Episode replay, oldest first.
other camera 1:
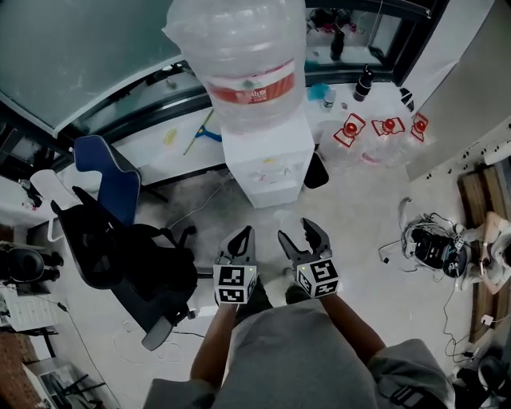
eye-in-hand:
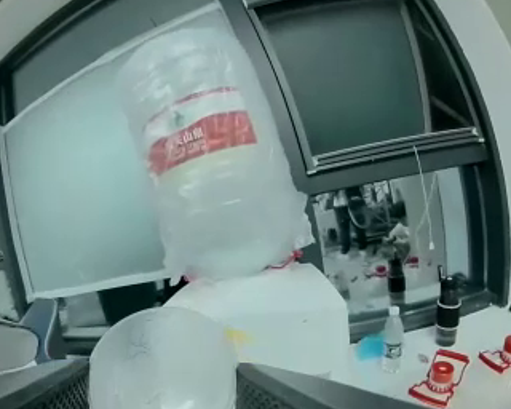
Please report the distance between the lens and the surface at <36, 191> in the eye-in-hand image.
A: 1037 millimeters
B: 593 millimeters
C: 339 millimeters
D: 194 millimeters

A

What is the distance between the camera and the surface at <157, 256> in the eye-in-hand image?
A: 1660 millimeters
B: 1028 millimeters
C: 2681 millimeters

B

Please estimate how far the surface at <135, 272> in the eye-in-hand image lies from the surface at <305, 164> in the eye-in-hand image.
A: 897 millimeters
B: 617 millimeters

A

